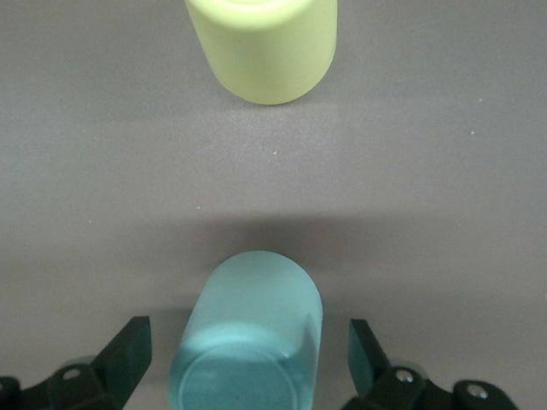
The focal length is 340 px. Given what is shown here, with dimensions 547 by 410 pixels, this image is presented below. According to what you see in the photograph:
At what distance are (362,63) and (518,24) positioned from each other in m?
0.088

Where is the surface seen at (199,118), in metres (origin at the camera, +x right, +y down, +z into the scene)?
(-0.045, -0.052, 0.202)

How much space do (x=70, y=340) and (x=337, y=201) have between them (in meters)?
0.193

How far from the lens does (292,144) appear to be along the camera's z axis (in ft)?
0.655

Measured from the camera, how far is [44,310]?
0.713 feet

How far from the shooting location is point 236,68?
0.510 ft

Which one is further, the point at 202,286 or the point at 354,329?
the point at 202,286

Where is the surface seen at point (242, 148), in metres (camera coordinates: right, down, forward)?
(-0.018, -0.034, 0.202)

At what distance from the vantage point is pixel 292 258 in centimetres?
20.5

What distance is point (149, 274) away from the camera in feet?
0.693

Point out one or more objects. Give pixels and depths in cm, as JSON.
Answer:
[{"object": "mint cup", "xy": [249, 335], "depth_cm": 12.3}]

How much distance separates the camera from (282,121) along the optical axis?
19.9cm

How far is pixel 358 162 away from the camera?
19.8 cm

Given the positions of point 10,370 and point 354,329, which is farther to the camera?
point 10,370

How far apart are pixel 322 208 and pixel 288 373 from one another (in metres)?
0.102

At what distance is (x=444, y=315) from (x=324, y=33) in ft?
0.566

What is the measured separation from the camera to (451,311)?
20.1 cm

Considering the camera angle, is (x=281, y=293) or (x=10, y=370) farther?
(x=10, y=370)
